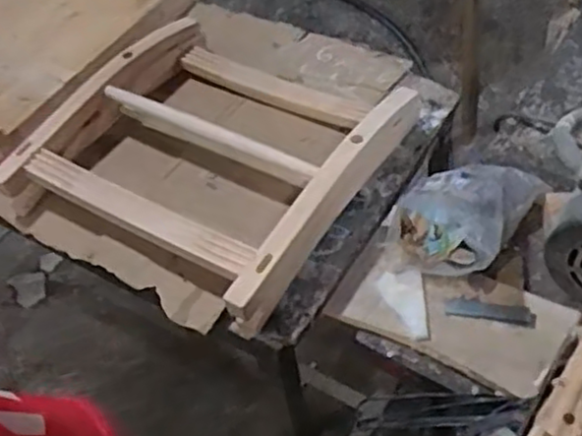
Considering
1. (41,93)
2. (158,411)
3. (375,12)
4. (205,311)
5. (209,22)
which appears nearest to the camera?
(205,311)

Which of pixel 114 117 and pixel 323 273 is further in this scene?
pixel 114 117

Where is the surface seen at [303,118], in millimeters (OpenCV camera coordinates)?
(20, -159, 1155)

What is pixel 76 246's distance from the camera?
102.3 cm

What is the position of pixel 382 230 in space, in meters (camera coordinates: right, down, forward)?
(0.128, 0.018, 1.001)

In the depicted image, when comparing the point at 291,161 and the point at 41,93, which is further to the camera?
the point at 41,93

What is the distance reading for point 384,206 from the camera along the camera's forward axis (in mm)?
1040

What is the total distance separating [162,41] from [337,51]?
0.996ft

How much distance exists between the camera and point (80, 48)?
4.422 feet

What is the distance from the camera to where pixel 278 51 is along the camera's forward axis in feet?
4.155

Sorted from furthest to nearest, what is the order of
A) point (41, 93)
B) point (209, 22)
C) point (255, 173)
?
point (209, 22) > point (41, 93) > point (255, 173)

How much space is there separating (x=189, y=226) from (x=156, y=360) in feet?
3.133

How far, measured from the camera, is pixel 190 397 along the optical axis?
5.747 feet

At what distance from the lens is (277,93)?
1186mm

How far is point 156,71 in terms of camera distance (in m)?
1.181

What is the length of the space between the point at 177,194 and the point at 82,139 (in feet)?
0.577

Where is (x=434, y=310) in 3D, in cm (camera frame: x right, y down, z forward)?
(19.0, 12.3, 95.8)

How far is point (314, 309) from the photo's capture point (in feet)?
3.049

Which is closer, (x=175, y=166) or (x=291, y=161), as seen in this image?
(x=291, y=161)

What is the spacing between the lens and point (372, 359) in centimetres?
164.5

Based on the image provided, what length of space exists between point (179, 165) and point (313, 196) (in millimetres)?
288

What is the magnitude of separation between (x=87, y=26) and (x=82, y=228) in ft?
1.708

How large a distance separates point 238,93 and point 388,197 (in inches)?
12.77
